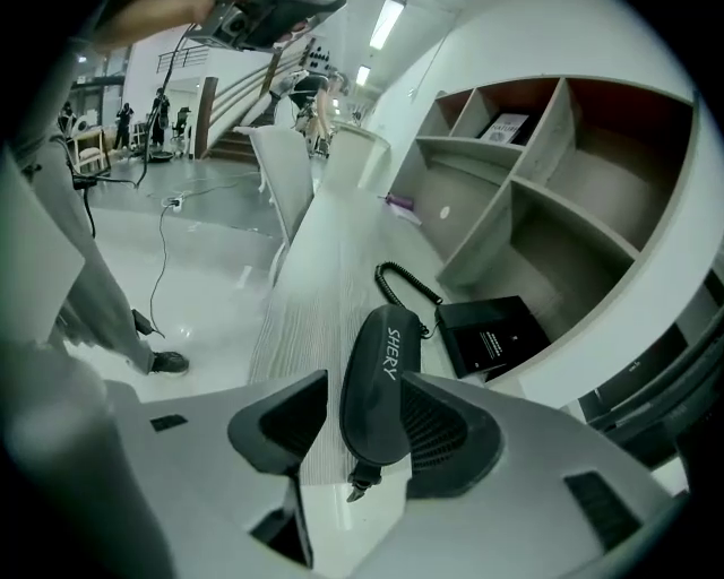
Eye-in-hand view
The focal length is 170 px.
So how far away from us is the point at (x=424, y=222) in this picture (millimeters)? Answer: Approx. 699 millimeters.
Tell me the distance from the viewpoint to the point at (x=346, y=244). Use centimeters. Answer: Approx. 35.9 centimeters.
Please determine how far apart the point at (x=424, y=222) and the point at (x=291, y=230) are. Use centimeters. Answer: Approx. 57.6 centimeters.
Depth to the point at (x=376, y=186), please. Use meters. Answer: Approx. 1.488 meters.
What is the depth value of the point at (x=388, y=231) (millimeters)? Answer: Approx. 515 millimeters.
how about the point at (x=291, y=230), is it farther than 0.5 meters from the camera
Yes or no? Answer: No.
